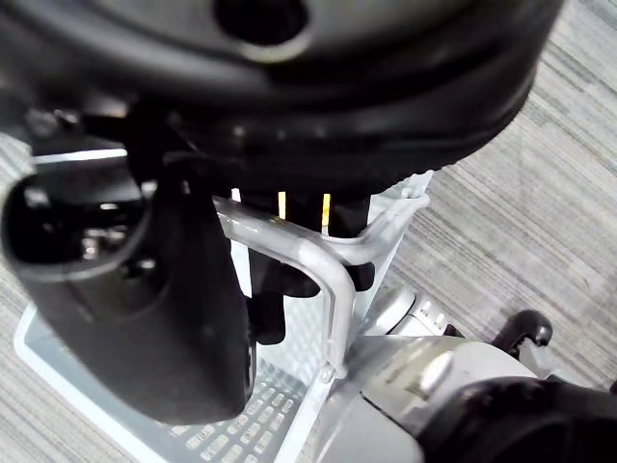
* **est. distance the spot at 553,334 to the spot at 460,347 (centimeters):** 65.0
* **greater camera distance (the spot at 558,282, the spot at 460,347):** spot at 558,282
* **the spot at 179,44 depth estimate (centimeters):** 3.7
* **the spot at 179,44 / the spot at 558,282 distance (centimeters):** 75.8
* **range to the spot at 553,334 (centimeters):** 58.3
* **d(the spot at 542,261, the spot at 527,133) (centimeters):** 26.2
* **viewer distance to the spot at 527,133 (centimeters):** 58.6
* **range to the spot at 224,340 (centimeters):** 6.7
